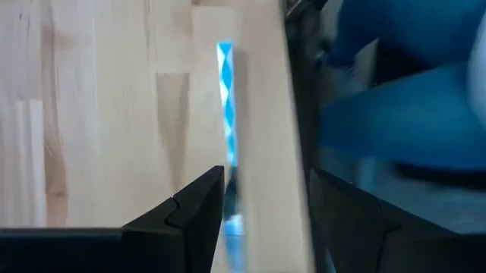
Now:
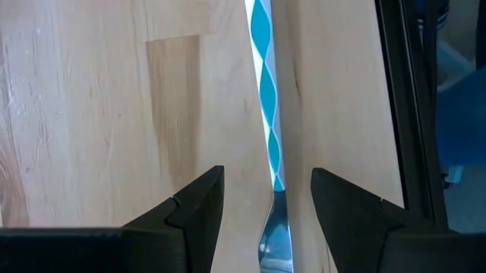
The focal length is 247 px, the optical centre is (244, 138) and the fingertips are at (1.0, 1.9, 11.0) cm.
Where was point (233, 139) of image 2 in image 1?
[207, 137]
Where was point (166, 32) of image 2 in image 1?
[170, 68]
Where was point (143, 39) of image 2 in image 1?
[155, 70]
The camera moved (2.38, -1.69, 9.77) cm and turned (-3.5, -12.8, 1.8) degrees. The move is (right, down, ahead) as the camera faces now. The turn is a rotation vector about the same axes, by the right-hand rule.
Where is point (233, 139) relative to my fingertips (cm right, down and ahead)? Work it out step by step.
Match in image 1: (207, 137)
Lens distortion: small
Corrected for the turn = (207, 137) rotated by (3.5, 12.8, -1.8) degrees = (262, 122)
Shift in x = 262 − 233 = 29 px
Pixels from centre = 262 − 244 = 18 px
Depth = (focal length × move right − pixels from centre × move ahead) ÷ shift = (247 × 2.38 − 18 × 9.77) ÷ 29 = (587.86 − 175.86) ÷ 29 = 412 ÷ 29 = 14.2 cm
Right of the camera = (x − centre x) × depth ÷ focal length = (233 − 244) × 14.2 ÷ 247 = -0.6 cm
Down from the camera = (y − centre y) × depth ÷ focal length = (139 − 138) × 14.2 ÷ 247 = 0.1 cm
Offset = (right, down, depth) − fingertips = (-0.6, 0.1, 14.2) − (1.0, 1.9, 11.0) = (-1.6, -1.8, 3.2) cm
Between the fingers? no
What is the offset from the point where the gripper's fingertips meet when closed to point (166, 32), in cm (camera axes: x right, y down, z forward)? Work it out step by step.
Match in image 1: (170, 68)
Lens distortion: small
Corrected for the turn = (170, 68) rotated by (3.5, 12.8, -1.8) degrees = (224, 56)
Shift in x = 224 − 166 = 58 px
Pixels from centre = 224 − 244 = -20 px
Depth = (focal length × move right − pixels from centre × move ahead) ÷ shift = (247 × 2.38 − (-20) × 9.77) ÷ 58 = (587.86 − (-195.4)) ÷ 58 = 783.26 ÷ 58 = 13.5 cm
Right of the camera = (x − centre x) × depth ÷ focal length = (166 − 244) × 13.5 ÷ 247 = -4.3 cm
Down from the camera = (y − centre y) × depth ÷ focal length = (32 − 138) × 13.5 ÷ 247 = -5.8 cm
Offset = (right, down, depth) − fingertips = (-4.3, -5.8, 13.5) − (1.0, 1.9, 11.0) = (-5.3, -7.7, 2.5) cm
Between the fingers? no
